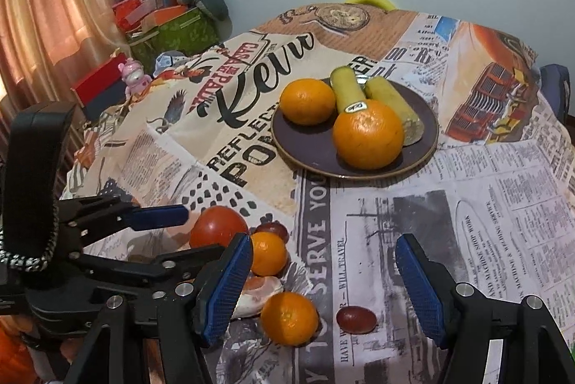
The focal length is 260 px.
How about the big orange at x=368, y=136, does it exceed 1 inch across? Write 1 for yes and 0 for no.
1
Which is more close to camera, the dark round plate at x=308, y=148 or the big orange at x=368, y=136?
the big orange
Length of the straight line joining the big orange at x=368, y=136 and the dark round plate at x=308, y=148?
~0.082 metres
